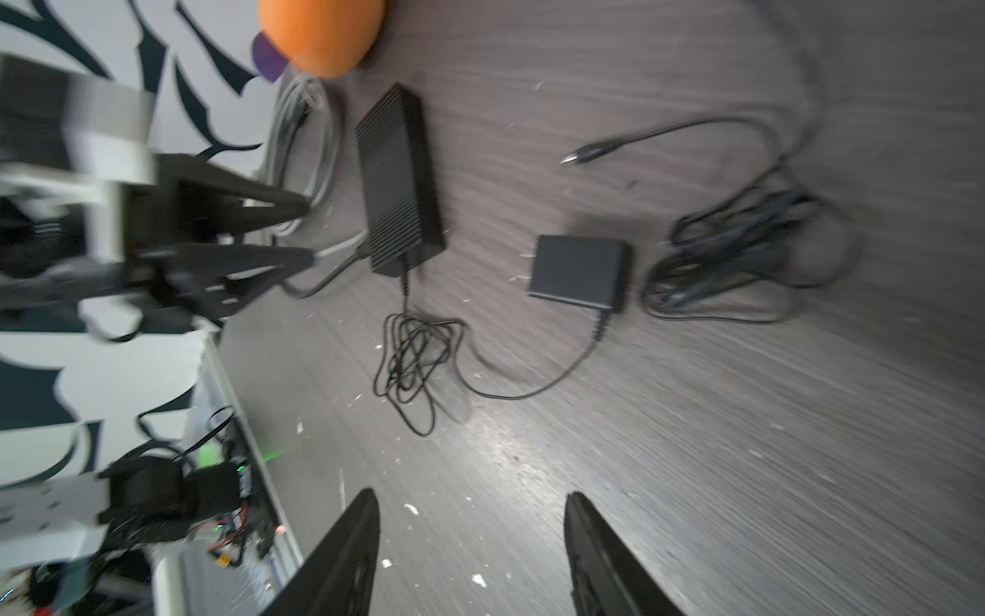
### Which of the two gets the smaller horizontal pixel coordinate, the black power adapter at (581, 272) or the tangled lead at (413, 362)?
the tangled lead

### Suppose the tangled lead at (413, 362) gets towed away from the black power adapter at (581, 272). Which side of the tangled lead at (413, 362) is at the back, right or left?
right

